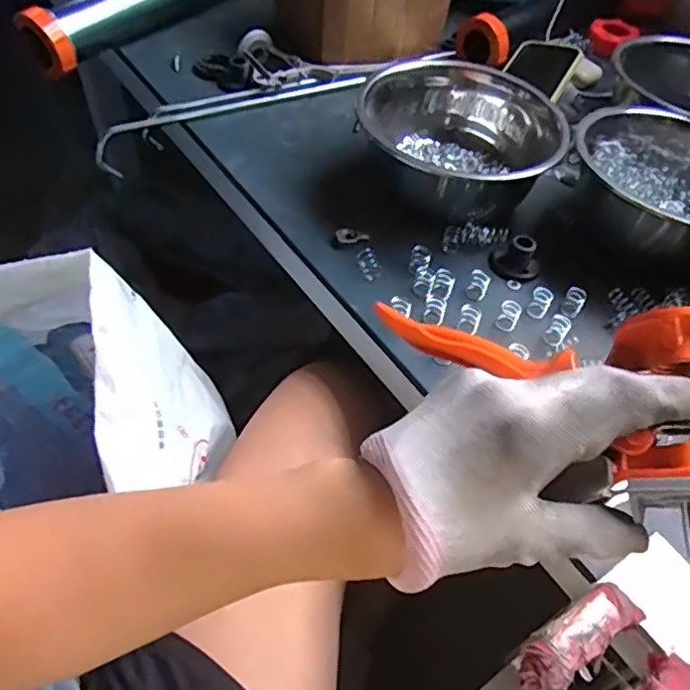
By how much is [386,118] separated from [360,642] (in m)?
0.605

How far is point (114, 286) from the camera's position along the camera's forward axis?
0.442 metres

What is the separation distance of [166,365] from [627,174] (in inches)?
17.26

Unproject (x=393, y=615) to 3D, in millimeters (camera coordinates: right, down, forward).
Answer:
(61, 338, 732)

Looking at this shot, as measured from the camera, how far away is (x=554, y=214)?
0.573 metres

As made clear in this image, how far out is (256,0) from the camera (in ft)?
2.721

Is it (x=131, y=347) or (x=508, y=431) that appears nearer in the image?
(x=508, y=431)

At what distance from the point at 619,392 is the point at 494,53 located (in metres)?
0.604

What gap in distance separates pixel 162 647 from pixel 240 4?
30.44 inches

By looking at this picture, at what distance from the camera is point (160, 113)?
0.620m

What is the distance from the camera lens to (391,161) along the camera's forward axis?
1.711 ft

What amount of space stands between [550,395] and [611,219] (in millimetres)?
362

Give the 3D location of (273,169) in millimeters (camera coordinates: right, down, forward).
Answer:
(-66, -165, 576)

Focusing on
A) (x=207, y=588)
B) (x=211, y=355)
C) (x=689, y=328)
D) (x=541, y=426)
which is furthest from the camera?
(x=211, y=355)

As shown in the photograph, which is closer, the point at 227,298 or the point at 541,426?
the point at 541,426

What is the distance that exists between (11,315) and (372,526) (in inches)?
14.13

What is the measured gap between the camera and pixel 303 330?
38.45 inches

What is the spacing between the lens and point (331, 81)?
2.235ft

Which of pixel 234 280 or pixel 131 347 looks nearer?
pixel 131 347

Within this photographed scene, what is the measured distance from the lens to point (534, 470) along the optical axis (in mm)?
212

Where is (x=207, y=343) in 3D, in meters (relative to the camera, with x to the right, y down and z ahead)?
(-0.218, -0.002, 0.968)

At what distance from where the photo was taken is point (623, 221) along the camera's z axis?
1.677 ft

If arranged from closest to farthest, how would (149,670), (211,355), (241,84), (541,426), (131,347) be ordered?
(541,426) → (149,670) → (131,347) → (241,84) → (211,355)
